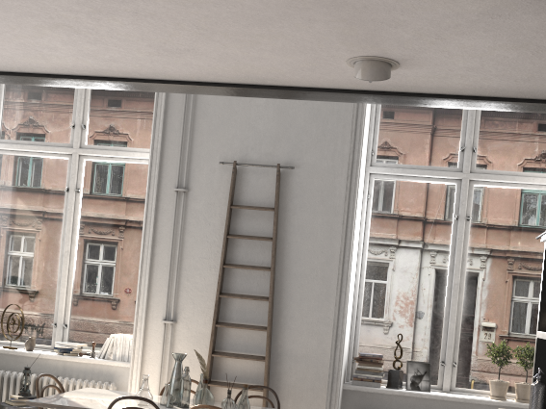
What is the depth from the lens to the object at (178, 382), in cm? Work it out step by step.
Edges: (178, 352), (174, 406)
Physical size across the line of sight ≈ 40.9 cm
Size in pixels = √((178 − 174)² + (406 − 352)²) = 54 px
Focal length ≈ 850 px
Distance from the camera = focal length × physical size ÷ size in pixels = 850 × 40.9 ÷ 54 = 643.8 cm
